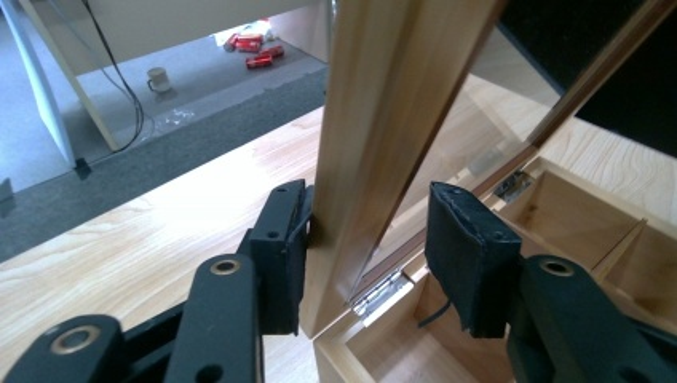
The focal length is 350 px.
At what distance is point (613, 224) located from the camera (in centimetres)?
24.6

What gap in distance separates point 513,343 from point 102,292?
0.315 meters

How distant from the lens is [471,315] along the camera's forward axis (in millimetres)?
77

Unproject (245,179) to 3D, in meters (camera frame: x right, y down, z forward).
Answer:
(-0.100, -0.013, 0.371)

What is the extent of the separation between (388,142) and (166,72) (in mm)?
1995

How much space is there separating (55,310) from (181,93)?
1.693 meters

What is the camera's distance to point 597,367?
47 millimetres

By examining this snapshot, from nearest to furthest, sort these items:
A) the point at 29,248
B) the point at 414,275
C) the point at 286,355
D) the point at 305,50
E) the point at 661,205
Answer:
the point at 414,275 → the point at 286,355 → the point at 661,205 → the point at 29,248 → the point at 305,50

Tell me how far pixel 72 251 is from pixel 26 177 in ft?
4.669

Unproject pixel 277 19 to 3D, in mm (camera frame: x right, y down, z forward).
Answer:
(-376, -1051, 2111)

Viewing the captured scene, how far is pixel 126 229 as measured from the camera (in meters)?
0.327

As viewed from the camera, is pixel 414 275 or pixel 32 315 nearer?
pixel 414 275

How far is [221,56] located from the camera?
2035mm

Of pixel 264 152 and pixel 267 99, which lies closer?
pixel 264 152

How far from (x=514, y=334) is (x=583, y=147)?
41.7cm

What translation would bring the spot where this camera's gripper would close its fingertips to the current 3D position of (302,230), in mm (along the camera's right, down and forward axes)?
(-19, 2, -27)

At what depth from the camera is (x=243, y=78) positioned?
6.076ft

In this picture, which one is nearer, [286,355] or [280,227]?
[280,227]

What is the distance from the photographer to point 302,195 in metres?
0.097

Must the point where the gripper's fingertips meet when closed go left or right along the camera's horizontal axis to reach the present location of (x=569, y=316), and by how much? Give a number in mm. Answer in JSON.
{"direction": "right", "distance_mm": 28}

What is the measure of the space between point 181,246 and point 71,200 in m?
1.255

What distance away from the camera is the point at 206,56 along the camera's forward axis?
2035 mm

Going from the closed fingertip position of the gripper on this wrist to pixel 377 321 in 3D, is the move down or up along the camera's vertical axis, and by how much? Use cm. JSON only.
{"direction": "down", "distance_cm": 6.6}

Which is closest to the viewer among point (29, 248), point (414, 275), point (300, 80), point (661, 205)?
point (414, 275)

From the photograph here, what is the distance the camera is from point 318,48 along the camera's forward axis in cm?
196.1

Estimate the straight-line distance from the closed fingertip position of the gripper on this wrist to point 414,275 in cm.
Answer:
10.9

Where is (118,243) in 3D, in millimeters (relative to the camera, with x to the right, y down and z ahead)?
(-202, 48, 316)
